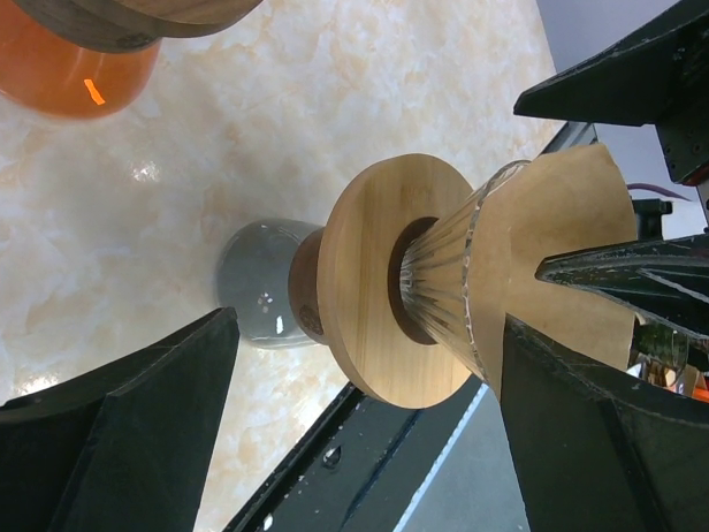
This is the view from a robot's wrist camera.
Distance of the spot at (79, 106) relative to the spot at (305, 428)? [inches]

About 10.0 inches.

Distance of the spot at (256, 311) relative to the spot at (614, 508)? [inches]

About 10.0 inches.

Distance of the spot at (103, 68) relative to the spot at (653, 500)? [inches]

About 10.1 inches.

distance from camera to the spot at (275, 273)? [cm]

About 31.9 centimeters.

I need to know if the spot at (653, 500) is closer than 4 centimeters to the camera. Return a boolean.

False

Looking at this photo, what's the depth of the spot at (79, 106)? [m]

About 0.234 meters.

